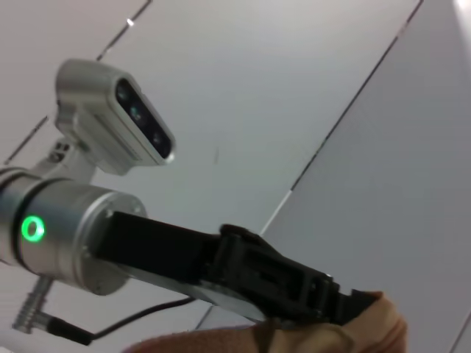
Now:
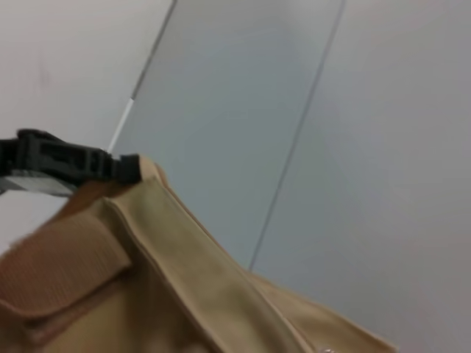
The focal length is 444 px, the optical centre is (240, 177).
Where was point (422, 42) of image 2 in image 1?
out of view
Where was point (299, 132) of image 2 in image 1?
out of view
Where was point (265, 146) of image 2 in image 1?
[455, 286]
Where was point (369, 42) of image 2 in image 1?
out of view
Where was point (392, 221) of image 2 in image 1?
out of view
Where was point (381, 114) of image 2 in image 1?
out of view
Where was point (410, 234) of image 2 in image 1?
out of view
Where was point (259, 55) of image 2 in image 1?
[459, 176]
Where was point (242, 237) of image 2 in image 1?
out of view
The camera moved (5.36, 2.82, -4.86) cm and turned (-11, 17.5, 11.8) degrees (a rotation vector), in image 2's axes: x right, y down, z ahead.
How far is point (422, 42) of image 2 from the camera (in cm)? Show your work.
Match in image 1: out of view, so can't triangulate
Depth by eye ≈ 56.7 cm
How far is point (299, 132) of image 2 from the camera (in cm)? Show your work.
Match in image 1: out of view, so can't triangulate
Depth by eye ≈ 61.7 cm
